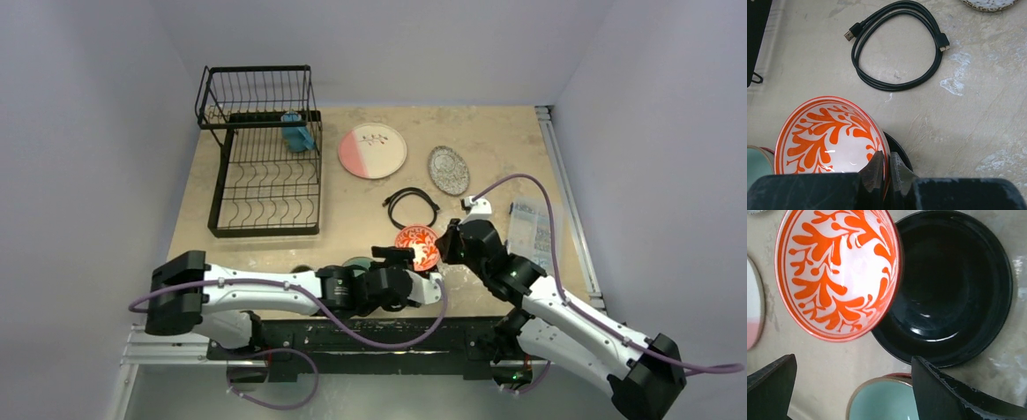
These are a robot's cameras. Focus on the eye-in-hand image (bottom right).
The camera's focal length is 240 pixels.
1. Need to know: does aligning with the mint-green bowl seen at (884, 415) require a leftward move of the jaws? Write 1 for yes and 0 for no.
0
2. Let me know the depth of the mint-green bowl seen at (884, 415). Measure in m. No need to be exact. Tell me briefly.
Close to 0.23 m.
